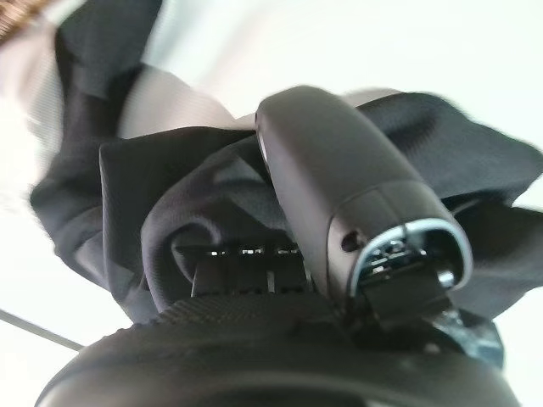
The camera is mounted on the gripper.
The distance from the camera to the spot at 516,126 is 17.3 cm.
The estimated depth of the spot at 421,146 from the camera is 14.7 cm.
Taking depth into account, the spot at 516,126 and the spot at 421,146 are 8.5 cm apart.
